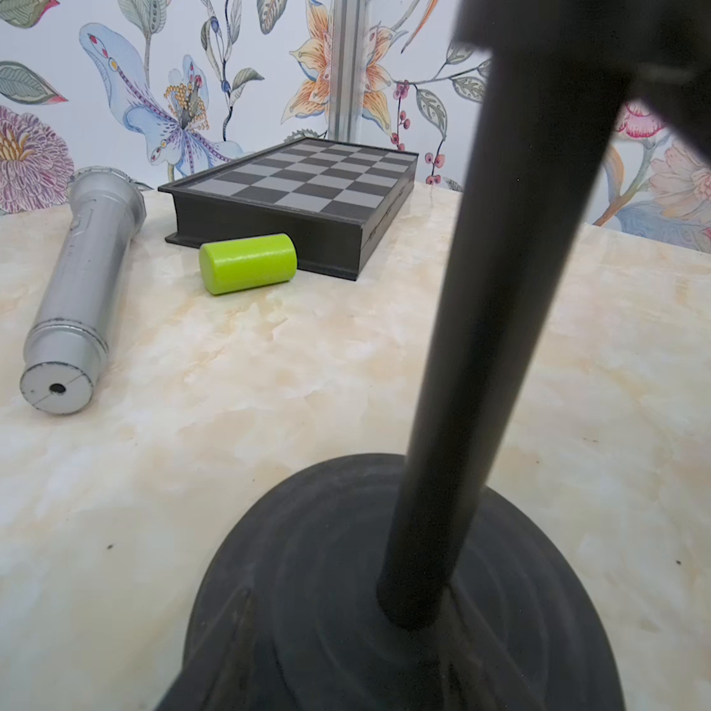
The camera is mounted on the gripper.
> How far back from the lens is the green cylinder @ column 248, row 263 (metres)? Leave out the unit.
0.270
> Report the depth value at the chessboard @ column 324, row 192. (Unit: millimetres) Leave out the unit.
359
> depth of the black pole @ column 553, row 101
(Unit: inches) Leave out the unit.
1.6
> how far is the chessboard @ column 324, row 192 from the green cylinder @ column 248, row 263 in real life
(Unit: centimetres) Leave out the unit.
12.5
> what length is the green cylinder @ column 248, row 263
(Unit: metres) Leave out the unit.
0.061
